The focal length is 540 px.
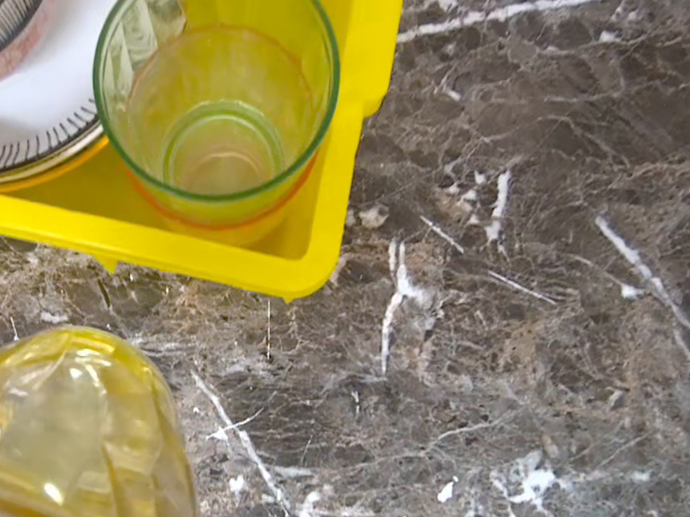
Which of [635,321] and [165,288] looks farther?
[635,321]

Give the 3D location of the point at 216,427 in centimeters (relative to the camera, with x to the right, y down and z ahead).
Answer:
(-7.2, 8.8, 28.5)

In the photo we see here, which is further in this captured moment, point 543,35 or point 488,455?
point 543,35

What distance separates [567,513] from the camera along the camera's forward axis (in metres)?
0.315

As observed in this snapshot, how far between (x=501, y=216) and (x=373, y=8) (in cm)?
14.6

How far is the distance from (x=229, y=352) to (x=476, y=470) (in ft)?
0.479

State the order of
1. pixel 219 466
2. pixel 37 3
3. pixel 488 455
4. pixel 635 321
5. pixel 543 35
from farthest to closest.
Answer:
pixel 543 35 → pixel 635 321 → pixel 488 455 → pixel 219 466 → pixel 37 3

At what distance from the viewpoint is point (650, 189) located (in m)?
0.361

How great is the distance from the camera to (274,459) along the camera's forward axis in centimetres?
28.8

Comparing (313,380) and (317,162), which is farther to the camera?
(313,380)

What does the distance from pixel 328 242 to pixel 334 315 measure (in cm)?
10.0

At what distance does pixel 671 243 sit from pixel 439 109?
0.144m

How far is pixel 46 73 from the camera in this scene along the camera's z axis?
0.891 feet

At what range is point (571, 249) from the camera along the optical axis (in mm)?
345

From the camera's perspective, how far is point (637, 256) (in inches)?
13.85

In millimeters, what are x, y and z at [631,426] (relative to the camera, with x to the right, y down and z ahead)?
(147, 87, 332)

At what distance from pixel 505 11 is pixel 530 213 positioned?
0.115 meters

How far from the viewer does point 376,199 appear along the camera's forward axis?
330 mm

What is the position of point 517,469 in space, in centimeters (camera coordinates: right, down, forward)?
(8.8, 10.8, 31.4)

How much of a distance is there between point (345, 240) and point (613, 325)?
0.152m

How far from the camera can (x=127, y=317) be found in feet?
0.940

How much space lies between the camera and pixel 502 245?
338mm

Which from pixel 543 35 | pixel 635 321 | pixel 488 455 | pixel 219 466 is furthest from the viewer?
pixel 543 35
